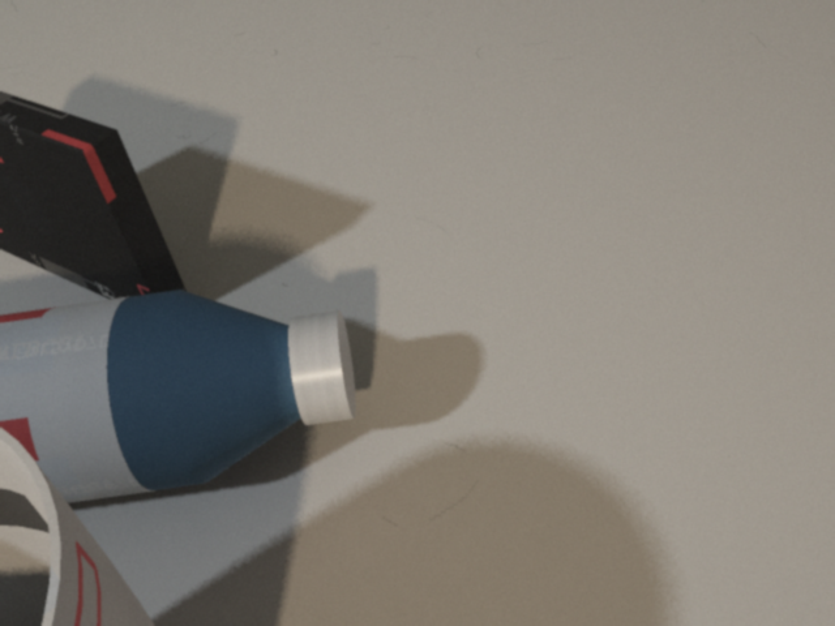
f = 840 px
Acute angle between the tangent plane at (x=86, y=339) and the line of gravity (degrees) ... 83°
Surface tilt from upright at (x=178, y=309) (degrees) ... 61°
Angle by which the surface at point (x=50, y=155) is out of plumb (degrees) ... 0°
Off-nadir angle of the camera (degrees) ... 44°
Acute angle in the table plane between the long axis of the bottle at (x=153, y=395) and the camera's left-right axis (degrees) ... 5°
